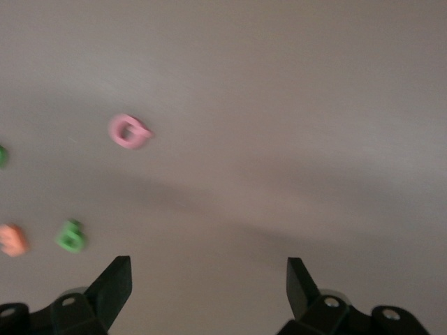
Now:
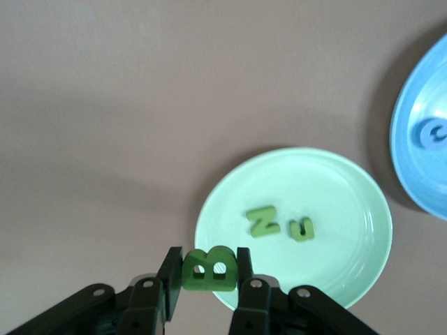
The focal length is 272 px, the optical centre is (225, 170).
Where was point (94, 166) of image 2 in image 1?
out of view
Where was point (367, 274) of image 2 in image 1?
out of view
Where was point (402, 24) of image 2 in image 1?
out of view
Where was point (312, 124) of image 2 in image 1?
out of view
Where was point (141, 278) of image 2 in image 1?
on the gripper
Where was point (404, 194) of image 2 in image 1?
out of view
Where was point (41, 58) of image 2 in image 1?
[205, 303]
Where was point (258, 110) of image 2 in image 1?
out of view
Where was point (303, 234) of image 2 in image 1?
out of view
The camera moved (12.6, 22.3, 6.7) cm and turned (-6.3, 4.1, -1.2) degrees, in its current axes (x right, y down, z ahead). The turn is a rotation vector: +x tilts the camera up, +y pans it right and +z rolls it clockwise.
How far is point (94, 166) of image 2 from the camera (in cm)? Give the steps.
Match in image 1: out of view, so can't triangulate
Depth by eye ≈ 28.0 cm
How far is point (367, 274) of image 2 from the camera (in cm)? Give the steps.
Match in image 1: out of view, so can't triangulate
Depth by eye ≈ 28.6 cm
